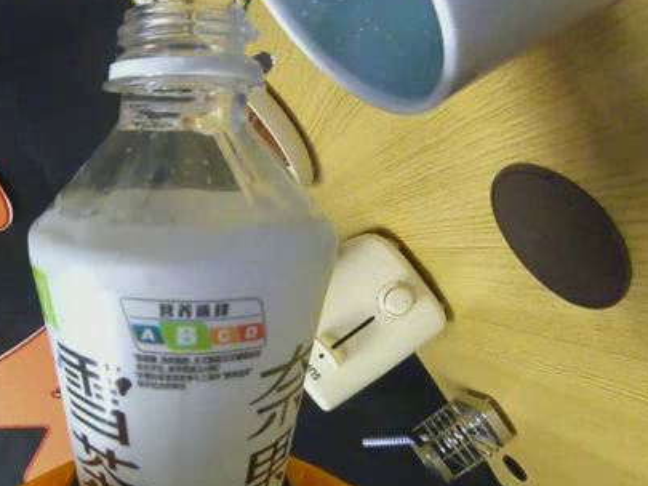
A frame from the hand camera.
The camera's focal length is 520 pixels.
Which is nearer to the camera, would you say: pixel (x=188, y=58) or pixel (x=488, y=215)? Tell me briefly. Pretty sure it's pixel (x=188, y=58).
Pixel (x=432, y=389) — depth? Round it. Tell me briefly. Around 79 centimetres.
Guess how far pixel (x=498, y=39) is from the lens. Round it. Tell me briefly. It's about 10 centimetres away.
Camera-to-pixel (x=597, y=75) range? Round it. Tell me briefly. I'd say 18 centimetres.
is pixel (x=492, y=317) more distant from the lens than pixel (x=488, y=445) no
